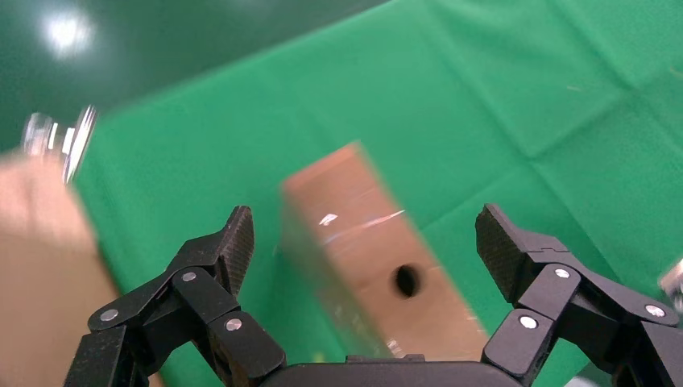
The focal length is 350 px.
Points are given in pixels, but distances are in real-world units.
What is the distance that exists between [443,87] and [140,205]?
0.444 meters

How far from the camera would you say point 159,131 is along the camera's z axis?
1.432ft

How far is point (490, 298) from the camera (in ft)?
1.513

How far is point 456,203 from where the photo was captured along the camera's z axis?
48.6 cm

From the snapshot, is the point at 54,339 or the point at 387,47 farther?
the point at 387,47

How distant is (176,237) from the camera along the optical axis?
0.412 meters

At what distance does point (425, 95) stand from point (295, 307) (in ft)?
1.148

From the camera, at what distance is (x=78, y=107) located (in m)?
0.426

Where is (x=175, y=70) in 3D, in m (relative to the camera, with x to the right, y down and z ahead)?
(-0.221, -0.168, 0.460)

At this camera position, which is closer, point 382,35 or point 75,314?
point 75,314

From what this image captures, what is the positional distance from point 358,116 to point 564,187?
0.327 m

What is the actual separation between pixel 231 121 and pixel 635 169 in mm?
615

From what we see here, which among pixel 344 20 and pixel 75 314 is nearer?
pixel 75 314

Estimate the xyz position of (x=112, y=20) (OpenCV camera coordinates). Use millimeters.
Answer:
(-306, -236, 462)

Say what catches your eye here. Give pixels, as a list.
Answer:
- box [378,267]

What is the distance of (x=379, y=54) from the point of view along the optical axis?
1.714ft

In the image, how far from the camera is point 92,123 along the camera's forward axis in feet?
1.392

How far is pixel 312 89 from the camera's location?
1.599 feet
